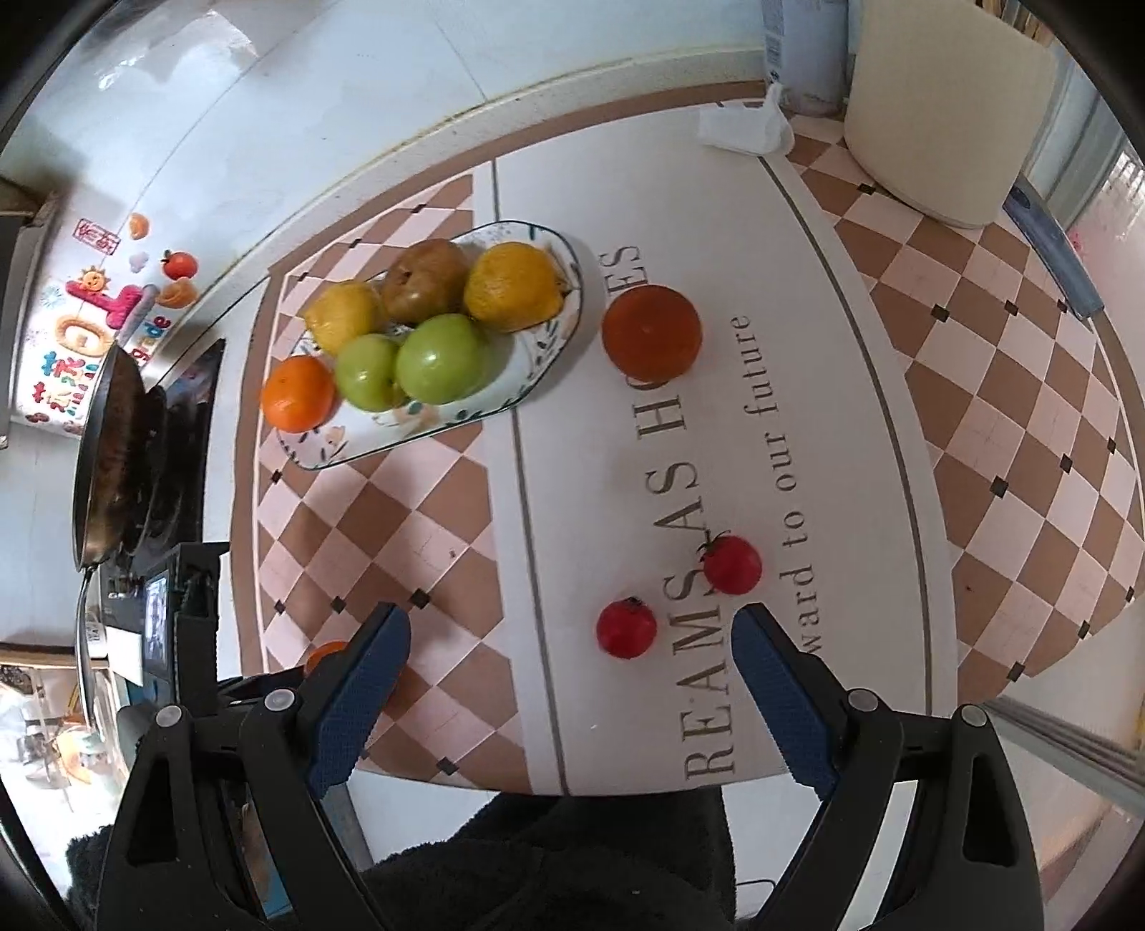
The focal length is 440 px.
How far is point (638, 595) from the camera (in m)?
0.24
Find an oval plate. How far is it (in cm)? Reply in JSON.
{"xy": [351, 435], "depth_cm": 31.2}
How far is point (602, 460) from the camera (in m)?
0.26
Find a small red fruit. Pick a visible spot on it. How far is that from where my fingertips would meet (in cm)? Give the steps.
Where the fingertips would meet: pixel (573, 608), depth ~ 12.9 cm
Small red fruit: pixel (626, 625), depth ~ 21.5 cm
Forward = object depth - fingertip depth = 21.5 - 12.9 = 8.6 cm
Right of the fingertips ~ 2.7 cm
Down from the fingertips ~ 3.4 cm
Straight-line distance = sqrt(forward**2 + right**2 + down**2) = sqrt(8.6**2 + 2.7**2 + 3.4**2) = 9.6 cm
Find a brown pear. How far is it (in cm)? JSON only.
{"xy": [423, 286], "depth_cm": 25.0}
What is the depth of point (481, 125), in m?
0.33
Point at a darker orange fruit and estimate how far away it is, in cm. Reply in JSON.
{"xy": [300, 386], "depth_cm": 28.5}
